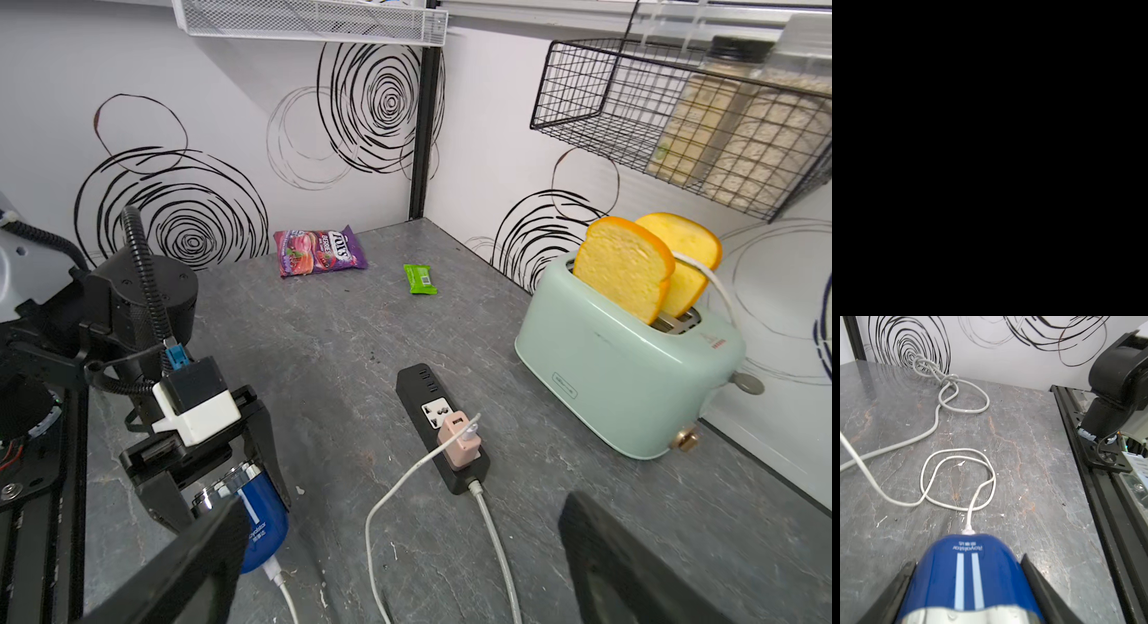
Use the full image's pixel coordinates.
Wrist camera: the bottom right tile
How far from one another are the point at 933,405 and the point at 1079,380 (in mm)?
485

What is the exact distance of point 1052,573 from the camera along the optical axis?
0.181 m

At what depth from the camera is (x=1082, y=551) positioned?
0.673 feet

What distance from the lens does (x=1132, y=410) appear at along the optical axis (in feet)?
1.007

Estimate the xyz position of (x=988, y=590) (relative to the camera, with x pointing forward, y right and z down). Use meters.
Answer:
(0.068, -0.003, 0.045)

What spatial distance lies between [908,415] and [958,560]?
1.151ft

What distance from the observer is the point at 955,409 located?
1.232 feet

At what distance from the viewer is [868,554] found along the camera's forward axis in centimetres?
15.1

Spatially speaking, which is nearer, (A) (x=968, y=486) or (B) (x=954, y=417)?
(A) (x=968, y=486)

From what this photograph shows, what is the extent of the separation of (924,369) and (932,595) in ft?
1.951

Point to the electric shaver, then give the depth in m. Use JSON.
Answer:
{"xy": [967, 577], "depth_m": 0.071}

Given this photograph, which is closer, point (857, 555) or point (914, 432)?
point (857, 555)

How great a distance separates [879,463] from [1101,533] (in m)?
0.311

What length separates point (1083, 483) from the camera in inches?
11.59

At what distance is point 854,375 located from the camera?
1.520 ft

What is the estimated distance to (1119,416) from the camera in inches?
12.52

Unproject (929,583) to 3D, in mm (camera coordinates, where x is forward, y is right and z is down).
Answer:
(67, -27, 44)

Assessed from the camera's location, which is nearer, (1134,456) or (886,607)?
(886,607)
